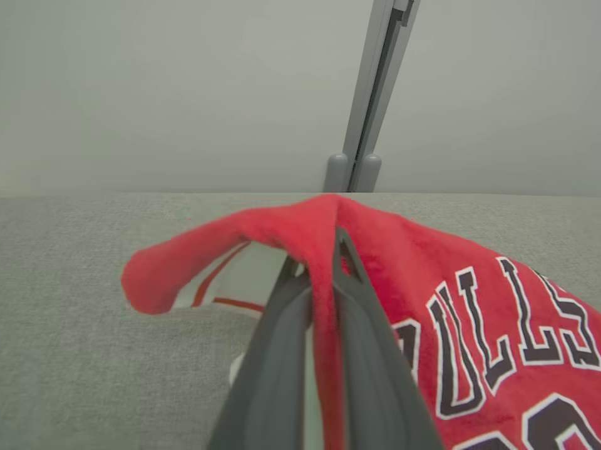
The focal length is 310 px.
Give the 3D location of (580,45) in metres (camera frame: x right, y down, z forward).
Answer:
(0.450, -0.292, 0.429)

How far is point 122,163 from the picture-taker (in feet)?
1.876

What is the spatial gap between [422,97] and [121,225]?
0.476 m

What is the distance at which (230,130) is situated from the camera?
1.745 ft

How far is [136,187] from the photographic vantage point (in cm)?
60.7

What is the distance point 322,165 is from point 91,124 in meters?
0.391

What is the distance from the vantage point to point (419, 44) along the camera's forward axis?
1.439 ft

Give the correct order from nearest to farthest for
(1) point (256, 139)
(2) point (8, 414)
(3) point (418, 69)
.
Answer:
(2) point (8, 414) < (3) point (418, 69) < (1) point (256, 139)

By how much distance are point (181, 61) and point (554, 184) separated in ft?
2.584

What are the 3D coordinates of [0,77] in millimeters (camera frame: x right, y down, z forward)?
(-437, -215, 457)

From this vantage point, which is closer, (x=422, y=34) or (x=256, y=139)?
(x=422, y=34)

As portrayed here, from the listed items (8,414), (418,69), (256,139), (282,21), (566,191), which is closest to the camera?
(8,414)

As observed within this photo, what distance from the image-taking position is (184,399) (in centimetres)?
17.9

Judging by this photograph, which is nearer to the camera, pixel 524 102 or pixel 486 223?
pixel 486 223

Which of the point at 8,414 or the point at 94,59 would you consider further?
the point at 94,59

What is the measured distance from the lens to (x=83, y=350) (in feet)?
0.648

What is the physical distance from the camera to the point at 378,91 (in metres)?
0.495

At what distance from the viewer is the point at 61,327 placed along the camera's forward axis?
0.208m

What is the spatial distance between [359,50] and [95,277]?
43.5 centimetres

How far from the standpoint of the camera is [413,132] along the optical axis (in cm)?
54.6

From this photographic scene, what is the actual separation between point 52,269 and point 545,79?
0.704 meters

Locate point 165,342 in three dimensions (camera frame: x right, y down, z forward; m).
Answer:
(-0.084, 0.074, 0.202)

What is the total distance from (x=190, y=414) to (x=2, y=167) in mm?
645
